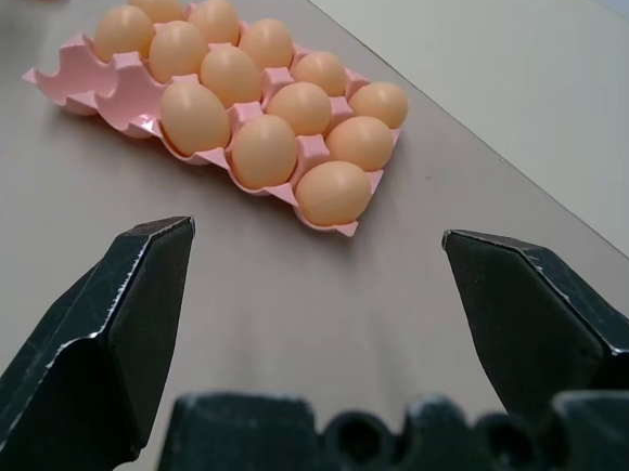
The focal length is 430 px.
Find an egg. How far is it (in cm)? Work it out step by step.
Pixel: (200, 119)
Opposite edges: (185, 83), (202, 151)
Apparent size = √((202 - 185)² + (151 - 83)²) = 70 px
Real size ≈ 4.2 cm
Depth = focal length × real size / apparent size = 430 × 4.2 / 70 = 25.8 cm
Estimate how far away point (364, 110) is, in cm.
30.5
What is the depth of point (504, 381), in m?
0.078
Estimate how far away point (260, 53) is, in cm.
31.0
